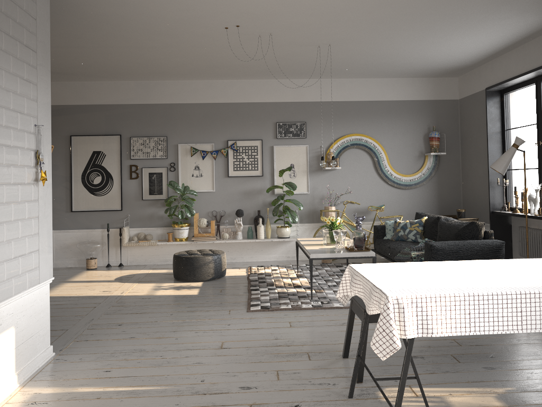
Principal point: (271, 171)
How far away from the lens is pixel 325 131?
7815mm

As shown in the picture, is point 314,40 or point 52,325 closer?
point 52,325

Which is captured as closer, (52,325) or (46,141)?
(46,141)

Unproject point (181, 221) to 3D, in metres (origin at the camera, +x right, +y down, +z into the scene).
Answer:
(-1.42, 0.80, 7.42)

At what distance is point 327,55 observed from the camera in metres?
6.37

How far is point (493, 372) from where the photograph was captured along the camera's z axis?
310cm

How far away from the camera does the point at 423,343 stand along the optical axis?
368cm

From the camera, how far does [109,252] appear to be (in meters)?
7.59

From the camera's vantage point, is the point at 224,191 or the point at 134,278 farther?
the point at 224,191

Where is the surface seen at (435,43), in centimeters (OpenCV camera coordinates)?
(207, -162, 591)

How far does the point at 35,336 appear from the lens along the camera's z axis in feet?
11.0

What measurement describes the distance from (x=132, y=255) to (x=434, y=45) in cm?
551

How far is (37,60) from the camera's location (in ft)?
11.2

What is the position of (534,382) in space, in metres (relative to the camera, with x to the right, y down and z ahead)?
(1.66, 1.32, 2.94)

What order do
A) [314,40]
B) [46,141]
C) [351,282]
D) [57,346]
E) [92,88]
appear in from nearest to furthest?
1. [351,282]
2. [46,141]
3. [57,346]
4. [314,40]
5. [92,88]

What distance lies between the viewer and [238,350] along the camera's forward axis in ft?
11.9

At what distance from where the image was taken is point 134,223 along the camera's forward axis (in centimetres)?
762

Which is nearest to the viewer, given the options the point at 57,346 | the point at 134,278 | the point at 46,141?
the point at 46,141

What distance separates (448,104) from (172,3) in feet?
17.3

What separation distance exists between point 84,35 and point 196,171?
296cm

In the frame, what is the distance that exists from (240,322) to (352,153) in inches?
166

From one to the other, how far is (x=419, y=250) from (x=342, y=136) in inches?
109

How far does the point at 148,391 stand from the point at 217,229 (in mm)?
4749
